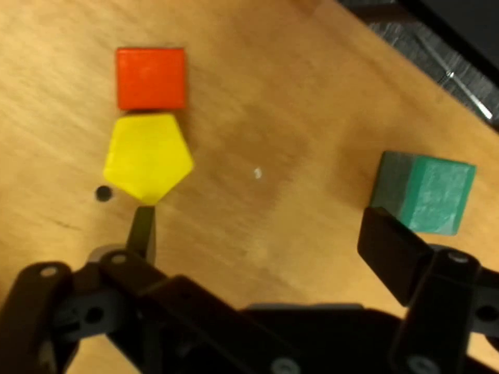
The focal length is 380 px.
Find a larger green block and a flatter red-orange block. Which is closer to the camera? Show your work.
Larger green block: pixel (438, 194), depth ≈ 20.3 cm
Flatter red-orange block: pixel (152, 78), depth ≈ 18.1 cm
Compare the depths: 18.1 < 20.3
Answer: flatter red-orange block
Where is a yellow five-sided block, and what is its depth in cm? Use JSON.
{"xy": [147, 159], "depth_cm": 16.5}
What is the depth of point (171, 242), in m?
0.22
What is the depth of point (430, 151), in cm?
22.9
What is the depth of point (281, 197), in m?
0.22
